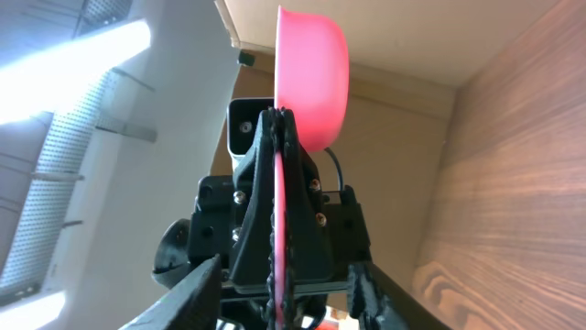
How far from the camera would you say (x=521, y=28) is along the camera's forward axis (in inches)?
25.53

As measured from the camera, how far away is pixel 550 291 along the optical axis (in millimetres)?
403

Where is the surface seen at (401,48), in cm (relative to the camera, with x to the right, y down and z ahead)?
(31.7, -33.0, 83.8)

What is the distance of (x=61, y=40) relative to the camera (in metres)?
1.756

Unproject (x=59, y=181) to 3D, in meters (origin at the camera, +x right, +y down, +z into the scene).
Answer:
(-1.552, 0.110, 1.974)

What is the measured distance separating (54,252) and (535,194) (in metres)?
2.707

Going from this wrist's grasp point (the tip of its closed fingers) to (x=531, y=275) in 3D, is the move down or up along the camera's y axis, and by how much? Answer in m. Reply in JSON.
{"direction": "down", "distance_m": 0.132}

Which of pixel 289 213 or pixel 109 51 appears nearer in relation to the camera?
pixel 289 213

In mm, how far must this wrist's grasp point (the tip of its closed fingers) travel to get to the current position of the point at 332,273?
52

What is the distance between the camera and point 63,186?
79.46 inches

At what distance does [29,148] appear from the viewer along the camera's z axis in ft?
5.870

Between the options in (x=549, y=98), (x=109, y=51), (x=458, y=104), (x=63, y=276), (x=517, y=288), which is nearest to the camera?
(x=517, y=288)

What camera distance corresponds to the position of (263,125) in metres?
0.107

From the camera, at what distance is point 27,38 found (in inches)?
70.17

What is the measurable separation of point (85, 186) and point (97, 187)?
0.338 ft

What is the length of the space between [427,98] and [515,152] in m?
0.440

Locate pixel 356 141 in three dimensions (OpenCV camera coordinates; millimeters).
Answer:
(220, -76, 981)

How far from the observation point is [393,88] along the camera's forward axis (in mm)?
980

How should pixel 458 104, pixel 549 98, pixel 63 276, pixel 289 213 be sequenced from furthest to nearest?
1. pixel 63 276
2. pixel 458 104
3. pixel 549 98
4. pixel 289 213

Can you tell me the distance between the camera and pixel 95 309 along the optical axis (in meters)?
2.322

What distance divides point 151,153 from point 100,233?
2.501 feet

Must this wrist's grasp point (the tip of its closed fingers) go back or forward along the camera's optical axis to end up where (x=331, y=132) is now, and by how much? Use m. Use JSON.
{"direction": "forward", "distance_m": 0.040}

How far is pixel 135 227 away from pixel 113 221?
19.8cm

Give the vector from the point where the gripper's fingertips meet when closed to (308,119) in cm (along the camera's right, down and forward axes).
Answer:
(0.8, -5.3, 2.9)

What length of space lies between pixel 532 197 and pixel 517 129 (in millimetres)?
161

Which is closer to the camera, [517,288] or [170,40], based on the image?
[517,288]

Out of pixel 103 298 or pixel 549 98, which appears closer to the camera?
pixel 549 98
